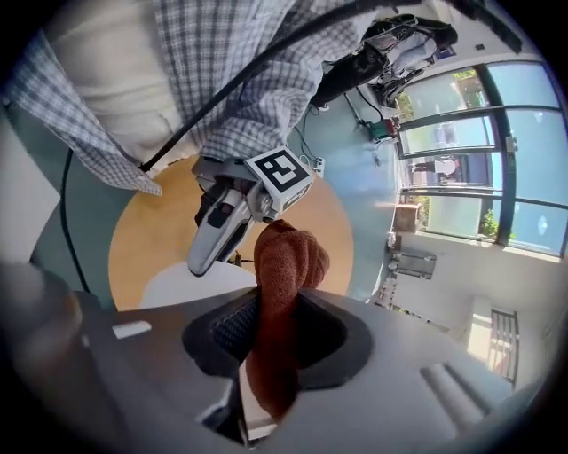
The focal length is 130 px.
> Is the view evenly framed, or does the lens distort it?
The wide fisheye lens bends the scene and leaves the corners dark.
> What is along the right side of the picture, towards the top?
Large glass windows or doors with dark frames, with daylight coming through.
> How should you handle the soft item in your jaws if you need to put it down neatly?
Keep a gentle but firm grip, lower it until it rests on the surface, then open the jaws slowly.
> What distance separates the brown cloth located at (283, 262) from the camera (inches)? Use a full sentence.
The brown cloth located at (283, 262) sits 3.9 in from the camera.
